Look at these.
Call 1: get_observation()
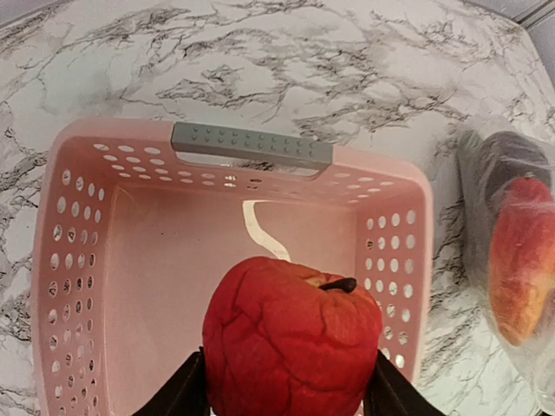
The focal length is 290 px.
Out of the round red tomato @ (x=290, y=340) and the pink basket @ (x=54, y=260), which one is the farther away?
the pink basket
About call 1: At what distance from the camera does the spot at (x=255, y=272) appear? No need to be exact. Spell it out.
eight centimetres
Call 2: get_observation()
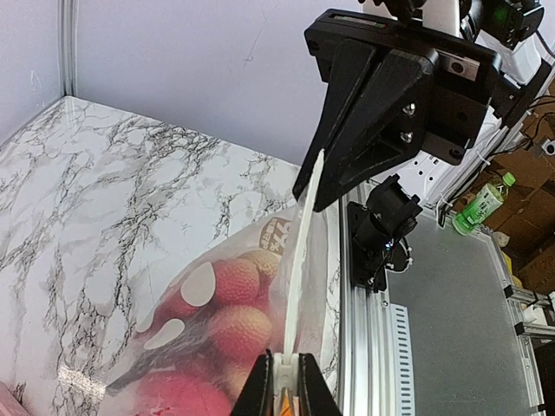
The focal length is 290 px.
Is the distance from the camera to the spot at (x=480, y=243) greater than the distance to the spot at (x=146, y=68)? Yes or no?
yes
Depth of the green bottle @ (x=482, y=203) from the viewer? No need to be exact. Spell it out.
sixty-two centimetres
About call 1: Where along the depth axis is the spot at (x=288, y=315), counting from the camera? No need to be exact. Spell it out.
seven centimetres
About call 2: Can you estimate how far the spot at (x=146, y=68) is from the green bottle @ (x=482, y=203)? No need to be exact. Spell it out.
eighty-six centimetres
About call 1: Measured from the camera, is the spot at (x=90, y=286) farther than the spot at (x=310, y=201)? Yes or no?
no
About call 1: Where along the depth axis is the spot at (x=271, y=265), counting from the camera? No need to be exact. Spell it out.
eight centimetres
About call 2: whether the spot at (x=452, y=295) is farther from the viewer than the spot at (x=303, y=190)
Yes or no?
yes
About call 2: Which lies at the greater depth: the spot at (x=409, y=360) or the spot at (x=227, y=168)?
the spot at (x=227, y=168)
